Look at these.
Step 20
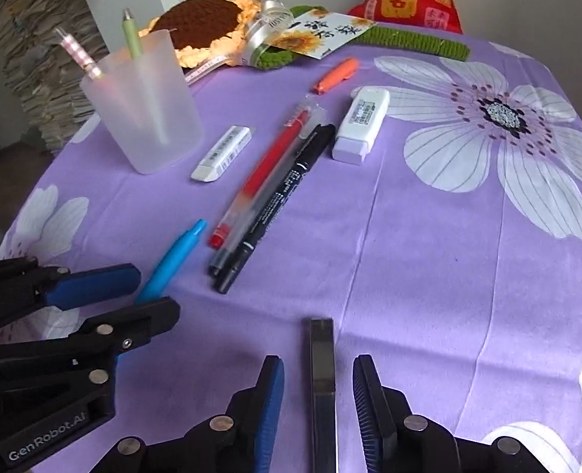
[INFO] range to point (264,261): 16.8cm
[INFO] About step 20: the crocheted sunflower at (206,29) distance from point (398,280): 34.0cm
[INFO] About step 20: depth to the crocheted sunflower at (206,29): 29.7cm
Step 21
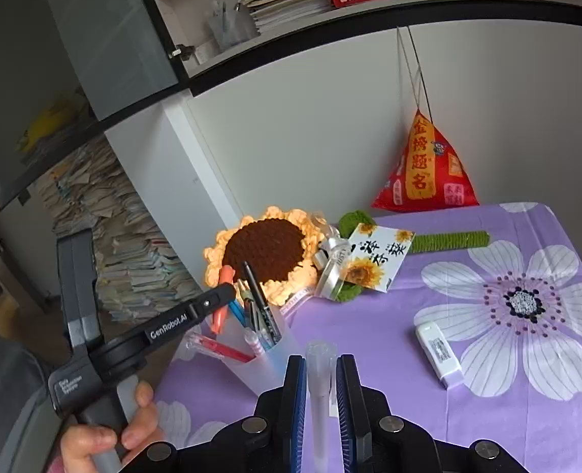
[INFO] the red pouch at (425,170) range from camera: 51.7cm
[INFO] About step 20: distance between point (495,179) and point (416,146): 5.9cm
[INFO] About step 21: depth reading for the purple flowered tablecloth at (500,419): 19.6cm
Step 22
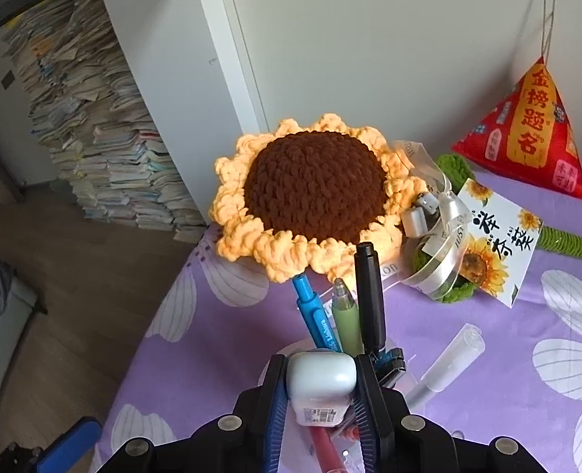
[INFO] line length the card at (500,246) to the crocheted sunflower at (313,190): 17.0cm
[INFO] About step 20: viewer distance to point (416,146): 20.2cm
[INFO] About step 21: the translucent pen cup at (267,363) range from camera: 25.7cm
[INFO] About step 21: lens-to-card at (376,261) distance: 39.7cm
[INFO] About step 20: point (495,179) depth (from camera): 17.7cm
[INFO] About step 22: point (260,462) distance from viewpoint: 6.2cm
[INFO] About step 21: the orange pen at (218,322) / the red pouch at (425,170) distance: 44.1cm
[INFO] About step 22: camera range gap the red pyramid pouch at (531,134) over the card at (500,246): 8.7cm
